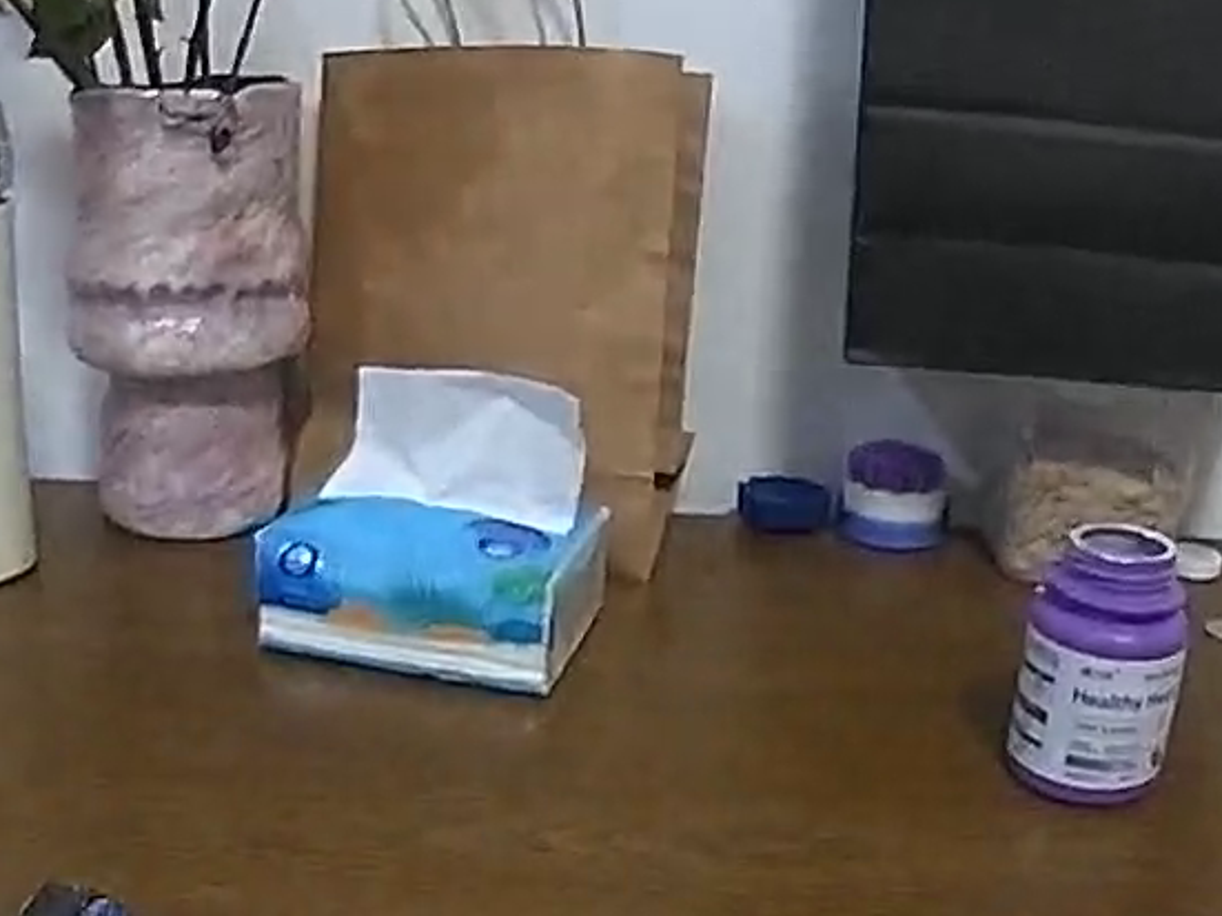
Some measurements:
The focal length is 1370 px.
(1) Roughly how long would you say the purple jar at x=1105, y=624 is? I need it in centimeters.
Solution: 10.7 centimetres.
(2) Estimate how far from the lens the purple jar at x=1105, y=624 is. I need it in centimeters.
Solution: 48.7 centimetres.
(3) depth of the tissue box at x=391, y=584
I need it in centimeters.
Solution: 55.1 centimetres.
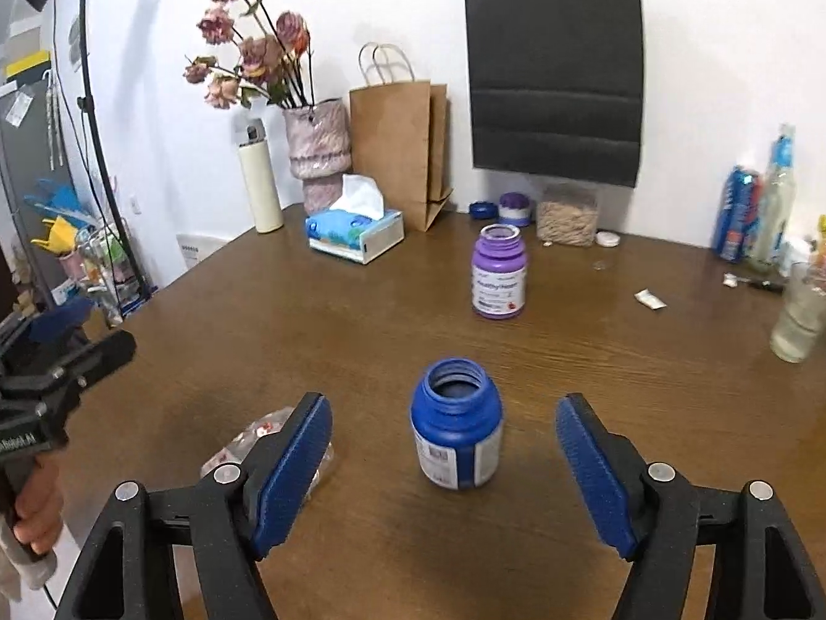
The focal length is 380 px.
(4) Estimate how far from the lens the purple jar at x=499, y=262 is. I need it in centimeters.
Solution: 40.6 centimetres.
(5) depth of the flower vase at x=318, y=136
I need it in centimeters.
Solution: 64.6 centimetres.
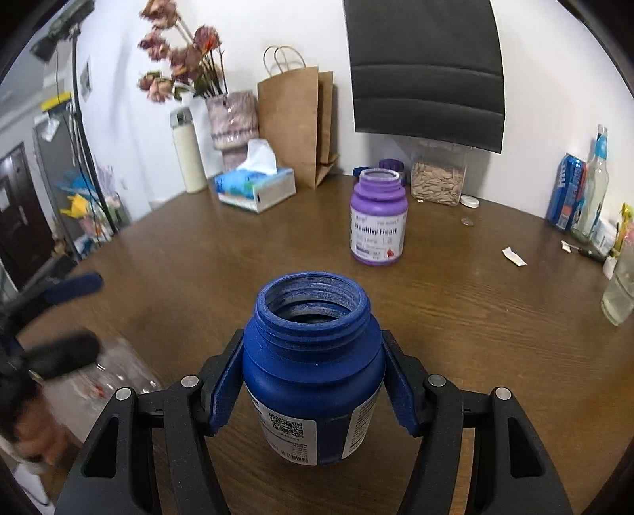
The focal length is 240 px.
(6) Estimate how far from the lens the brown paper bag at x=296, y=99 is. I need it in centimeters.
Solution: 41.4 centimetres.
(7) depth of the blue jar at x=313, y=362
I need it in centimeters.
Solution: 7.7 centimetres.
